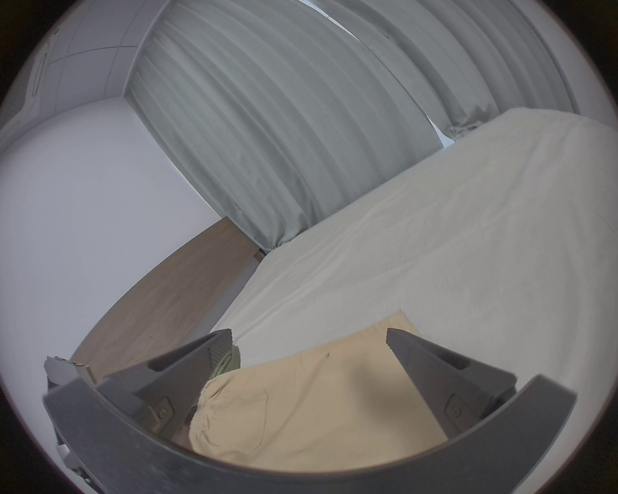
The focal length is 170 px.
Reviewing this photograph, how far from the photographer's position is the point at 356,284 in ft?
1.156

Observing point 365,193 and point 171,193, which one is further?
point 171,193

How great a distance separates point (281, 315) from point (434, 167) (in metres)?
0.780

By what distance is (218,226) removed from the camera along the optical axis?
3.911 ft

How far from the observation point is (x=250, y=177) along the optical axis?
1049mm

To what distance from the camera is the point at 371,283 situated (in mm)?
323

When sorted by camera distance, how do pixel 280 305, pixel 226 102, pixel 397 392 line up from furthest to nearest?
1. pixel 226 102
2. pixel 280 305
3. pixel 397 392

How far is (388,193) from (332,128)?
0.464m

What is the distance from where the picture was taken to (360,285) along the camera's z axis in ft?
1.127

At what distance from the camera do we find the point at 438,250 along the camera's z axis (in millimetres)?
257

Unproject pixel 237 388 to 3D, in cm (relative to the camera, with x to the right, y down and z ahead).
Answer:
(-15.0, 29.5, 27.0)

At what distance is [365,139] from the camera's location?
2.470ft

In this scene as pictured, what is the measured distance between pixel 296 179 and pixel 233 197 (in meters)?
0.522

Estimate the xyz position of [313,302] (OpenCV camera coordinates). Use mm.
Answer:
(13, 138, 408)

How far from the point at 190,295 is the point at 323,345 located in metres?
0.931

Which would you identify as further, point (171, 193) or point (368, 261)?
point (171, 193)

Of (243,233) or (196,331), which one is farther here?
(243,233)

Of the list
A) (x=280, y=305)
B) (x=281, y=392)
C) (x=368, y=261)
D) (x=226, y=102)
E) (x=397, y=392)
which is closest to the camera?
(x=397, y=392)

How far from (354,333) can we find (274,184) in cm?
100.4

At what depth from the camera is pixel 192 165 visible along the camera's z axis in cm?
107.7

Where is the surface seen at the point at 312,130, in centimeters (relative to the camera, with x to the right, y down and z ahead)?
(2.4, -63.8, 79.8)

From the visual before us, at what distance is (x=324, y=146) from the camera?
0.831m

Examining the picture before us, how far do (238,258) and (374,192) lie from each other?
3.315ft
